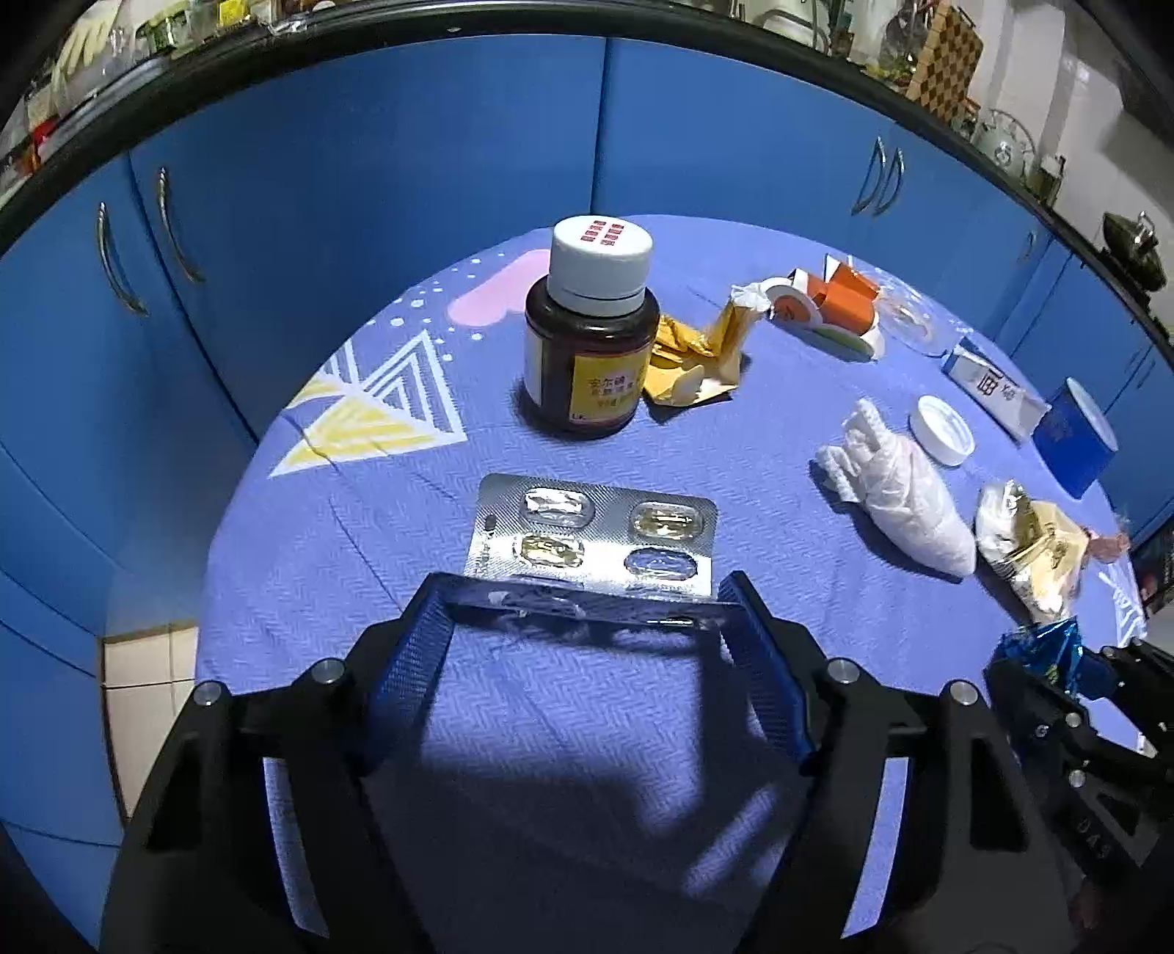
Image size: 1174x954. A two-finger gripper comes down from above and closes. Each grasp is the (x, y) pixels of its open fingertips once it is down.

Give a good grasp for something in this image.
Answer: [[483, 338], [679, 301]]

